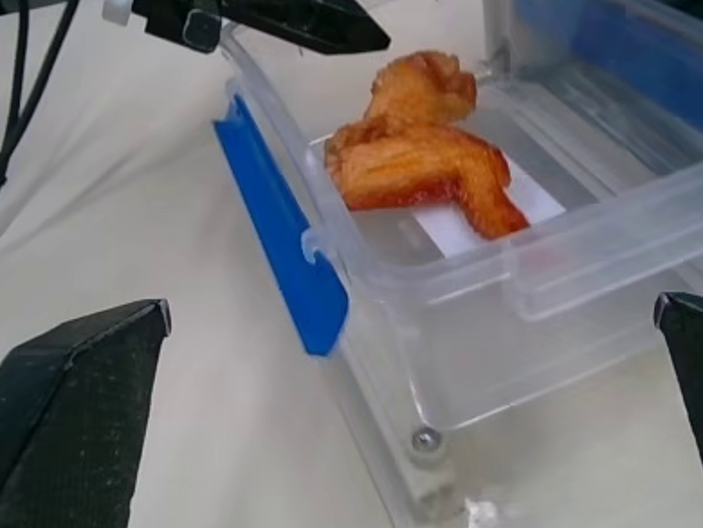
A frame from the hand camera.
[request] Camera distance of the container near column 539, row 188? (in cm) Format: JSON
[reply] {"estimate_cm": 30.9}
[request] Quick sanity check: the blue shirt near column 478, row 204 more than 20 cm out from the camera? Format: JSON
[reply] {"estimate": null}
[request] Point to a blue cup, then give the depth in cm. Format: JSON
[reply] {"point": null, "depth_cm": null}
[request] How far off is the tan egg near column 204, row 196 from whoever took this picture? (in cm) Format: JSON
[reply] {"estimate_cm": null}
